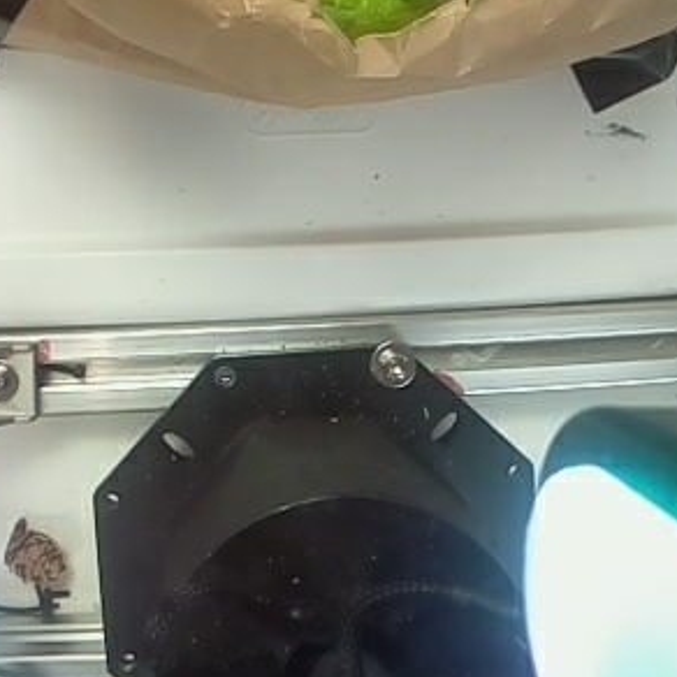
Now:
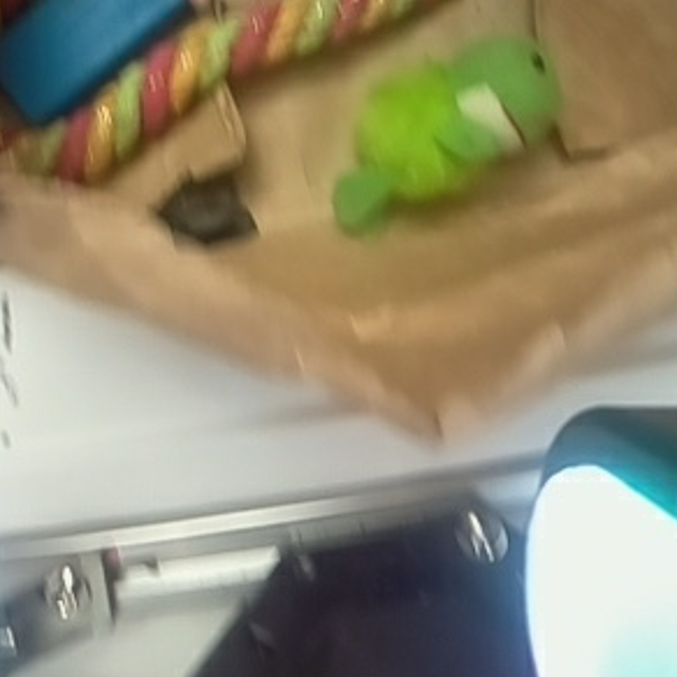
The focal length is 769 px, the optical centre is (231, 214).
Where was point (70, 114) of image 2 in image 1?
out of view
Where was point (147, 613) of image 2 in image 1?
[71, 418]
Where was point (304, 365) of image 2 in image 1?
out of view
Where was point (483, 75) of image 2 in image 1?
out of view
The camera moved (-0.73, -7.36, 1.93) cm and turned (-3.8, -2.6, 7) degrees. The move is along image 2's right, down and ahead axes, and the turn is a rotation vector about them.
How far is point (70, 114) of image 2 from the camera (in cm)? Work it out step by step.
In image 1: out of view, so can't triangulate
Estimated depth: about 22.8 cm
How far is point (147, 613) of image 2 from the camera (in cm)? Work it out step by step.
In image 1: (71, 418)
Lens distortion: too large to triangulate
Estimated depth: about 24.9 cm
